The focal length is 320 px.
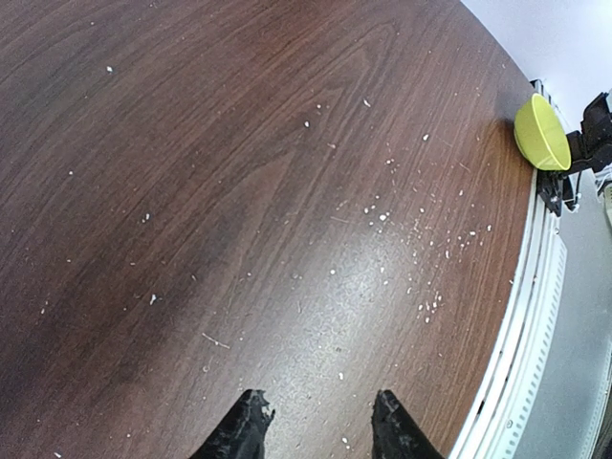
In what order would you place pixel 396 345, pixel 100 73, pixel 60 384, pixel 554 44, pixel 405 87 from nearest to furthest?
pixel 60 384 < pixel 100 73 < pixel 396 345 < pixel 405 87 < pixel 554 44

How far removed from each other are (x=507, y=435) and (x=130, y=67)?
49.8 centimetres

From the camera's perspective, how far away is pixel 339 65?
0.26 meters

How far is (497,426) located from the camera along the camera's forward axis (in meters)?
0.27

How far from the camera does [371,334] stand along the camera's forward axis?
0.22 metres

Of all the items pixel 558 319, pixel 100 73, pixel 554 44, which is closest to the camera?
pixel 100 73

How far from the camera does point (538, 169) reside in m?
0.39

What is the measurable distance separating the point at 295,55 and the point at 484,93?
0.904 feet

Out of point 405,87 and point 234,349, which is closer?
point 234,349

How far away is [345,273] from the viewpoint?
22.2 centimetres

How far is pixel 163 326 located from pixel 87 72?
0.18 m

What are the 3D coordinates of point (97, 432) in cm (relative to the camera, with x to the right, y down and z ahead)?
(-12.6, 11.3, 13.5)

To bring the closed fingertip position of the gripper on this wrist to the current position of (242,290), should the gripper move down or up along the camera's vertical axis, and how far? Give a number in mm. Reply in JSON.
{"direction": "up", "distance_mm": 22}

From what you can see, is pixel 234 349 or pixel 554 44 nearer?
pixel 234 349

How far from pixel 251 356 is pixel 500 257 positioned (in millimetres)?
272

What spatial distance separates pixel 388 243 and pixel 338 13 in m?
0.23

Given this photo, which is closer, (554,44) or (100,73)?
(100,73)

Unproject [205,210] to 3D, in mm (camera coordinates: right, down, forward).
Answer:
(-66, -17, 188)

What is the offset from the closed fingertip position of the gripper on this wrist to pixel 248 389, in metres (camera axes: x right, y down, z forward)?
(-0.041, 0.038, 0.086)

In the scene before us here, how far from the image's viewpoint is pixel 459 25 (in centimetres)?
38.1

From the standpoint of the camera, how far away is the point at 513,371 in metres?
0.29

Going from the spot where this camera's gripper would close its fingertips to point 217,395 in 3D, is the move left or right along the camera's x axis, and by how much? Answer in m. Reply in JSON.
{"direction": "left", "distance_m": 0.059}

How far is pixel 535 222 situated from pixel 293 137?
34.0cm

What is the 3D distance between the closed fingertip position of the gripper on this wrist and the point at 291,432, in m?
0.12

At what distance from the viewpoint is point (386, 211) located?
247mm

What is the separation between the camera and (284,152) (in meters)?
0.22

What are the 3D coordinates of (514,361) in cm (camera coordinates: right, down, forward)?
(22.5, 13.7, 29.5)
